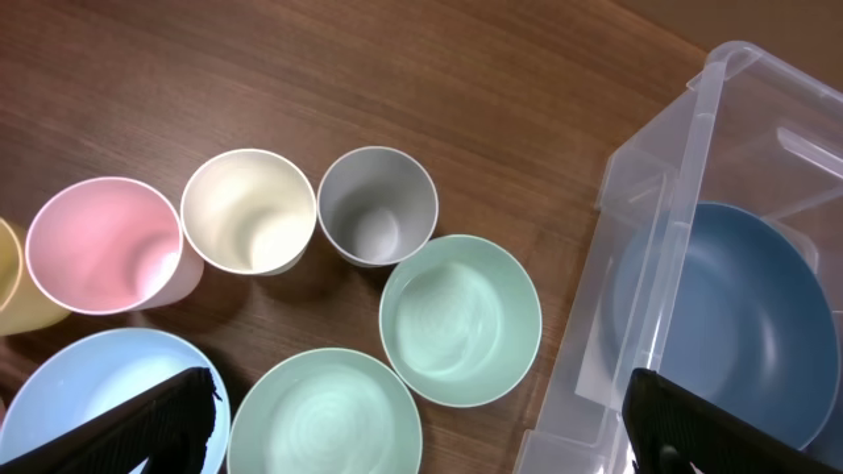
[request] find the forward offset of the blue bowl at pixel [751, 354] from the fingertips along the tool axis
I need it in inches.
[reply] It's 8.5 inches.
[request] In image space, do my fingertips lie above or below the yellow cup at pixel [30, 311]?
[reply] The fingertips appear below the yellow cup at pixel [30, 311] in the photo.
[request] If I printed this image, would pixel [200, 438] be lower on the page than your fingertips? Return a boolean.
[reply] True.
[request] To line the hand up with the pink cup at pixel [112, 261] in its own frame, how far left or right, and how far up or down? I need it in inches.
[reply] Move the gripper 8.2 inches left and 2.7 inches down.
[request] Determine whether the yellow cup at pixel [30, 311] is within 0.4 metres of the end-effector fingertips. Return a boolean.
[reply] True
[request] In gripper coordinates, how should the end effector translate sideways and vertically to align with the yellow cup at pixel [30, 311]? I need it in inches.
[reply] It's 8.6 inches left and 2.7 inches down.
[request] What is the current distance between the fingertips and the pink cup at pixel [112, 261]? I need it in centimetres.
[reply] roughly 28.4 centimetres
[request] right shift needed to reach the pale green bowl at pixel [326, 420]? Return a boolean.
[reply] False
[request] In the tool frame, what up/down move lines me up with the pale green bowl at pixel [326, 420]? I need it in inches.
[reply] Shift 7.2 inches down.
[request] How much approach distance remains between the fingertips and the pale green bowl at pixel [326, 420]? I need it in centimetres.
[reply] Looks like 14.9 centimetres.
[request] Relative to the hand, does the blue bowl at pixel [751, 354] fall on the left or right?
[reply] Right, that's it.
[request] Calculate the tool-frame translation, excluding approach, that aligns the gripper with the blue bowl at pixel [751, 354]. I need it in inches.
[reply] Move 11.4 inches right and 7.2 inches down.
